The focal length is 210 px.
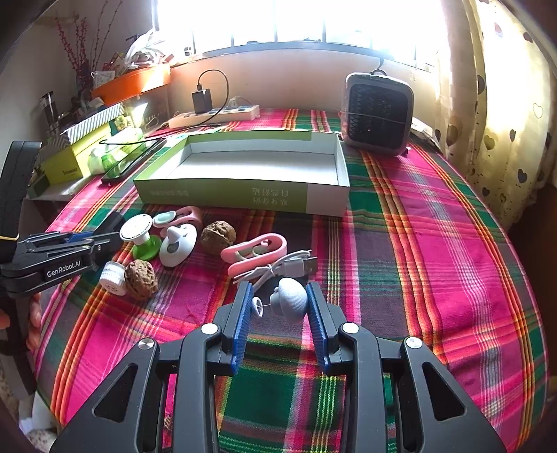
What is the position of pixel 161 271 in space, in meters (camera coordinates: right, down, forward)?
(-0.098, 0.032, 0.163)

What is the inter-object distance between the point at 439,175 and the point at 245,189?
0.32 meters

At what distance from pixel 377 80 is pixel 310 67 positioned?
0.35m

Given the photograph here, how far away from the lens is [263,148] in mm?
310

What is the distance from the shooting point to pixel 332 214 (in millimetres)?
202

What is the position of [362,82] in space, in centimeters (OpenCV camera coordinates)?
(12.9, -22.7, 24.3)

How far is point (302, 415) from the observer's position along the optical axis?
8.7 cm

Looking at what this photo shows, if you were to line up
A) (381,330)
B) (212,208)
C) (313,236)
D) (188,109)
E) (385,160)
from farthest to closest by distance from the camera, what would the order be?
1. (188,109)
2. (385,160)
3. (212,208)
4. (313,236)
5. (381,330)

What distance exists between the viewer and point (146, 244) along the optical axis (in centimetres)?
16.9

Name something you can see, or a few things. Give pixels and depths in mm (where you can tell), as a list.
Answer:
- curtain (505, 104)
- small fan heater (378, 114): 263 mm
- open green-sided box (226, 194): 205 mm
- USB cable (289, 267)
- white rounded toy (176, 243): 157 mm

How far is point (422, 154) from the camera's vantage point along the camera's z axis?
332 millimetres

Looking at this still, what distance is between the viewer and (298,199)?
197 millimetres

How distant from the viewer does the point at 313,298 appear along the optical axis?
0.10 metres

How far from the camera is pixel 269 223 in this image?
20.0cm

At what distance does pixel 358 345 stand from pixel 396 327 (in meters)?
0.08

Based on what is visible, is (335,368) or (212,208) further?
(212,208)

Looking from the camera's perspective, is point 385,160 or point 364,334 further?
point 385,160

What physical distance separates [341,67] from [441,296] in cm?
61.3
